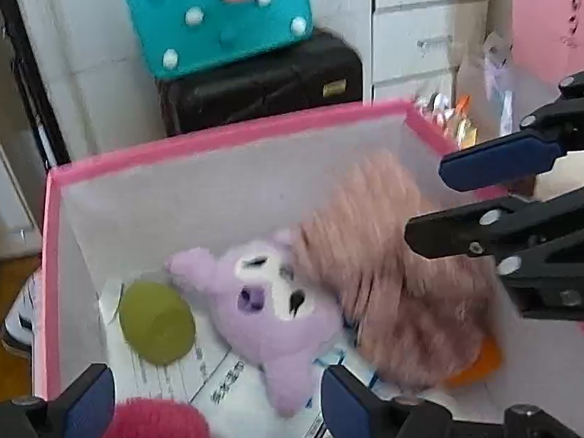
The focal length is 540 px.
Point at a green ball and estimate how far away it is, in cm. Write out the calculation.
Position in the image: (156, 322)
Edge pixels: (139, 279), (173, 364)
Size in the image = sqrt((173 - 139)^2 + (364 - 279)^2) = 92 px
True size: about 5.2 cm
Depth = focal length * true size / size in the image = 540 * 5.2 / 92 = 30.5 cm
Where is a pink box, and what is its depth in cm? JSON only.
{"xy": [210, 136], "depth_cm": 27.6}
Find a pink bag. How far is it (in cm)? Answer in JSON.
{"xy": [575, 11], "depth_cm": 75.1}
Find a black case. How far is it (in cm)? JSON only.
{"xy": [260, 90], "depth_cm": 85.7}
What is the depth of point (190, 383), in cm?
29.0
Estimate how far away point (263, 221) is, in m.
0.32
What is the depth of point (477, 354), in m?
0.24
